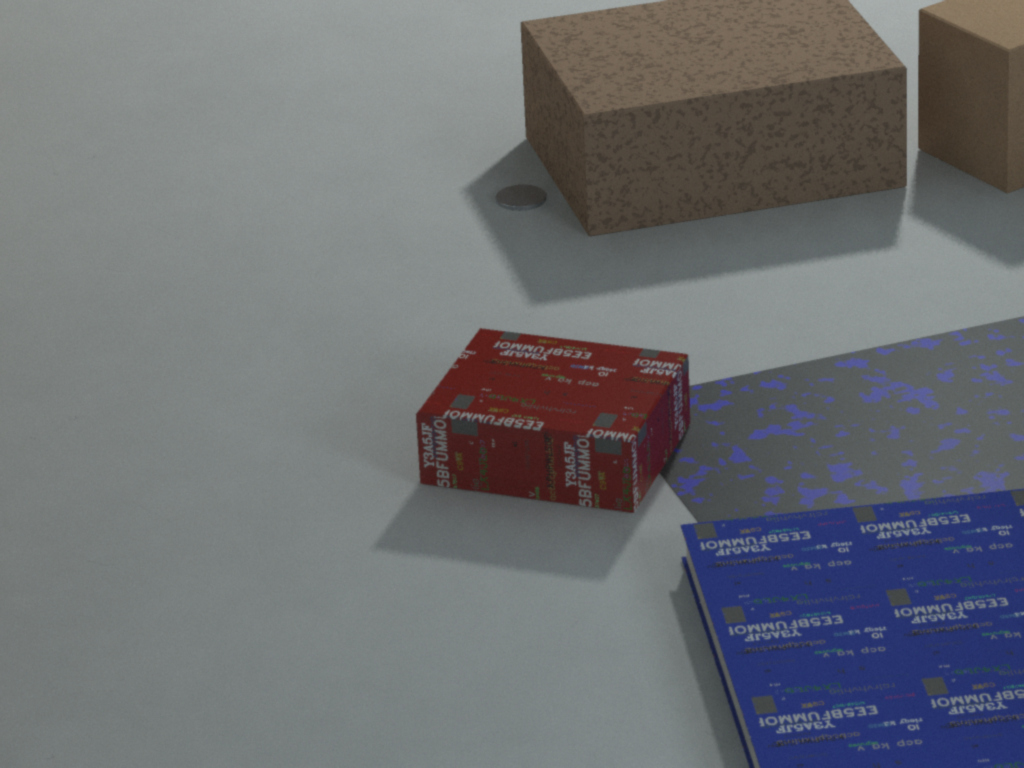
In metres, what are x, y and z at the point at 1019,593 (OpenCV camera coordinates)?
(0.171, 0.071, 1.394)

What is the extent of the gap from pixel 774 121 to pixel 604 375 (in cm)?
20.9

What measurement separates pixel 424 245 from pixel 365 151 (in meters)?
0.096

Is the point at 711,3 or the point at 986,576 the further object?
the point at 711,3

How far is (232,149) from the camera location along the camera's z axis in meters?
1.767

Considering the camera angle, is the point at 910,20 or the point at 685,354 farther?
the point at 910,20

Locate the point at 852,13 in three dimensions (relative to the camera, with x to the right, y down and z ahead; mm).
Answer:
(143, -155, 1728)

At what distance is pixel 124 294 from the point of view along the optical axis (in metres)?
1.651

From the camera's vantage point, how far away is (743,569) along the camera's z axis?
1416 mm

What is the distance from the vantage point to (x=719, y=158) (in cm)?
167.6

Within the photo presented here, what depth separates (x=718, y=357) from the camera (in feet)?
5.191

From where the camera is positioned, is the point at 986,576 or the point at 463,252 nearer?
the point at 986,576

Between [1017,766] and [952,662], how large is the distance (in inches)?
2.51

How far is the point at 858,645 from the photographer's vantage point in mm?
1370

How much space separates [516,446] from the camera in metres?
1.483

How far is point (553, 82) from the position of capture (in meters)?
1.694

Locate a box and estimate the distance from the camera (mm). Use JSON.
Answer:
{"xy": [554, 420], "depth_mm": 1480}

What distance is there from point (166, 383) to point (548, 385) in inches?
6.54
